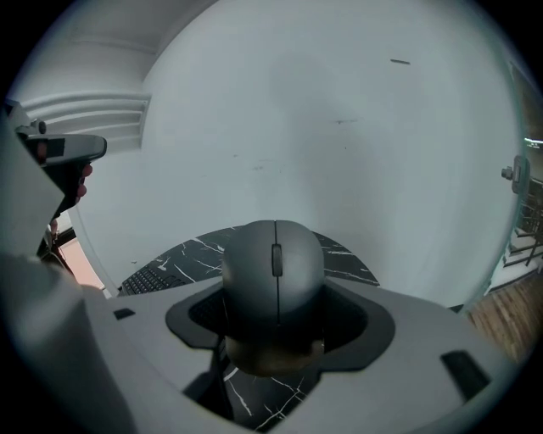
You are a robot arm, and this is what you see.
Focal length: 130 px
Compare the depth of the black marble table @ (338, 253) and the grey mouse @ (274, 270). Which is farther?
the black marble table

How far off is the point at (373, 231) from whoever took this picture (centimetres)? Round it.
approximately 45 centimetres

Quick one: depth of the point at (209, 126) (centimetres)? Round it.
approximately 58 centimetres

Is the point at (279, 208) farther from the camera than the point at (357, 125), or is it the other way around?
the point at (279, 208)

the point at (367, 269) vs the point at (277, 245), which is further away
the point at (367, 269)

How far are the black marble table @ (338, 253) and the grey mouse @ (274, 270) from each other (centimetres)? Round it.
approximately 37 centimetres

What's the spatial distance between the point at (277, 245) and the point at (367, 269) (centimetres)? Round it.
approximately 36 centimetres

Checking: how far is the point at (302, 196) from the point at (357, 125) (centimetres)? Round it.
approximately 35 centimetres

